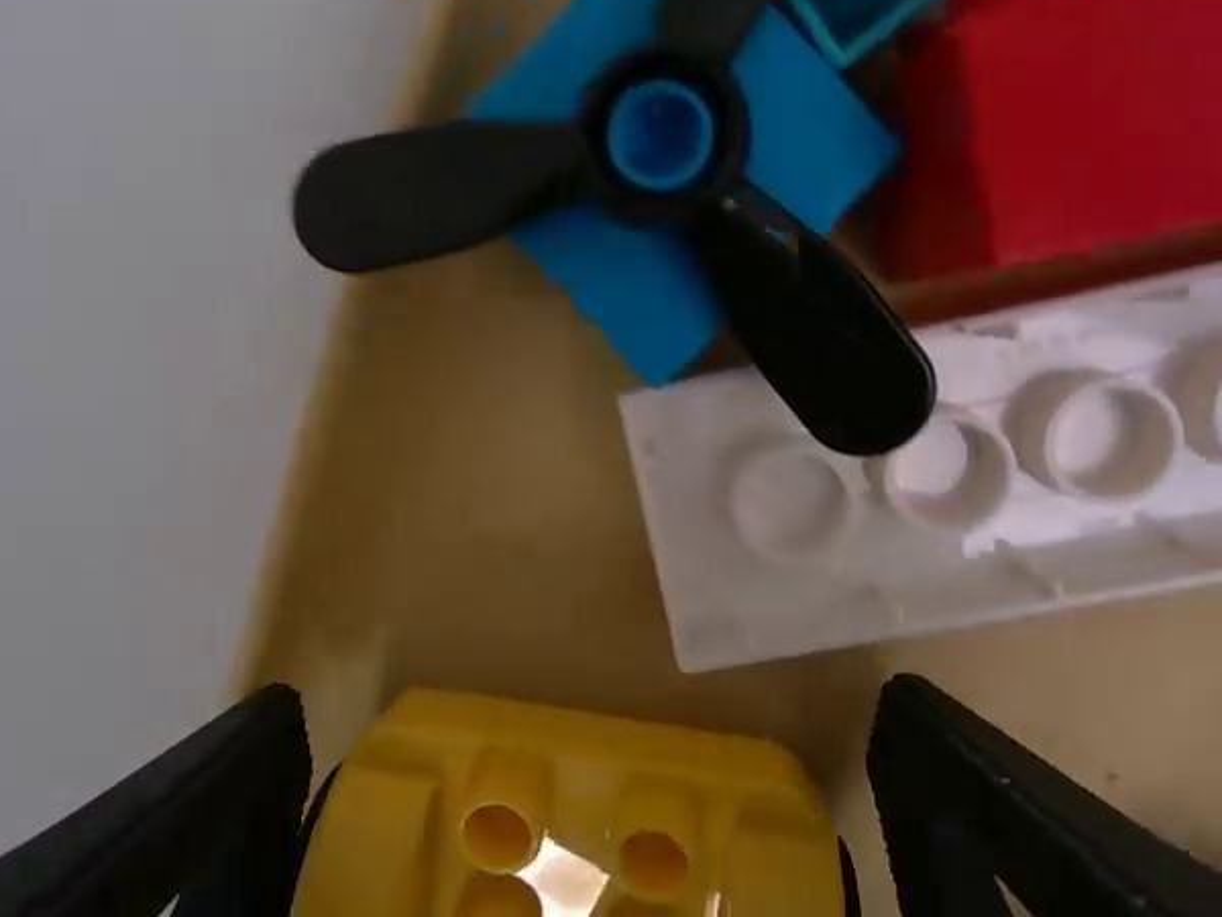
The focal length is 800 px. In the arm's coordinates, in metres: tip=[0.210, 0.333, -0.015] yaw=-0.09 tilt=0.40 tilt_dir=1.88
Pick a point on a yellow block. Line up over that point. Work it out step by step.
Yellow block: pixel (579, 818)
Where the gripper would land: (591, 724)
Error right in the picture ≈ 0.000 m
Error up in the picture ≈ -0.005 m
Picture right, in the arm's axes = (cos(yaw), sin(yaw)) = (cos(-0.09), sin(-0.09)) = (0.996, -0.090)
Picture up, in the arm's axes = (-sin(yaw), cos(yaw)) = (0.090, 0.996)
Move = error right · picture right + error up · picture up = 0.000 · (0.996, -0.090) + (-0.005) · (0.090, 0.996) = (0.000, -0.005) m
Goal = tip + move = (0.210, 0.333) + (0.000, -0.005) = (0.210, 0.328) m
Distance to move = √(0.000² + (-0.005)²) = 0.005 m
Lined up before the move (within 0.02 m)? 0.005 < 0.02, so yes
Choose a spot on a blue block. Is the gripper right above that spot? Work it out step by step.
Blue block: pixel (612, 286)
Where the gripper would land: (591, 724)
Error right in the picture ≈ 0.004 m
Error up in the picture ≈ 0.051 m
Picture right, in the arm's axes = (cos(yaw), sin(yaw)) = (cos(-0.09), sin(-0.09)) = (0.996, -0.090)
Picture up, in the arm's axes = (-sin(yaw), cos(yaw)) = (0.090, 0.996)
Move = error right · picture right + error up · picture up = 0.004 · (0.996, -0.090) + 0.051 · (0.090, 0.996) = (0.009, 0.050) m
Goal = tip + move = (0.210, 0.333) + (0.009, 0.050) = (0.219, 0.383) m
Distance to move = √(0.009² + 0.050²) = 0.051 m
Lined up (within 0.02 m)? 0.051 ≥ 0.02, so no
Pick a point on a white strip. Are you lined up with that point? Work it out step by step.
White strip: pixel (937, 479)
Where the gripper would land: (591, 724)
Error right in the picture ≈ 0.037 m
Error up in the picture ≈ 0.030 m
Picture right, in the arm's axes = (cos(yaw), sin(yaw)) = (cos(-0.09), sin(-0.09)) = (0.996, -0.090)
Picture up, in the arm's axes = (-sin(yaw), cos(yaw)) = (0.090, 0.996)
Move = error right · picture right + error up · picture up = 0.037 · (0.996, -0.090) + 0.030 · (0.090, 0.996) = (0.040, 0.027) m
Goal = tip + move = (0.210, 0.333) + (0.040, 0.027) = (0.250, 0.360) m
Distance to move = √(0.040² + 0.027²) = 0.048 m
Lined up (within 0.02 m)? 0.048 ≥ 0.02, so no
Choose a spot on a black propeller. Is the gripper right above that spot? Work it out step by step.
Black propeller: pixel (660, 133)
Where the gripper would land: (591, 724)
Error right in the picture ≈ 0.009 m
Error up in the picture ≈ 0.063 m
Picture right, in the arm's axes = (cos(yaw), sin(yaw)) = (cos(-0.09), sin(-0.09)) = (0.996, -0.090)
Picture up, in the arm's axes = (-sin(yaw), cos(yaw)) = (0.090, 0.996)
Move = error right · picture right + error up · picture up = 0.009 · (0.996, -0.090) + 0.063 · (0.090, 0.996) = (0.015, 0.062) m
Goal = tip + move = (0.210, 0.333) + (0.015, 0.062) = (0.225, 0.395) m
Distance to move = √(0.015² + 0.062²) = 0.064 m
Lined up (within 0.02 m)? 0.064 ≥ 0.02, so no
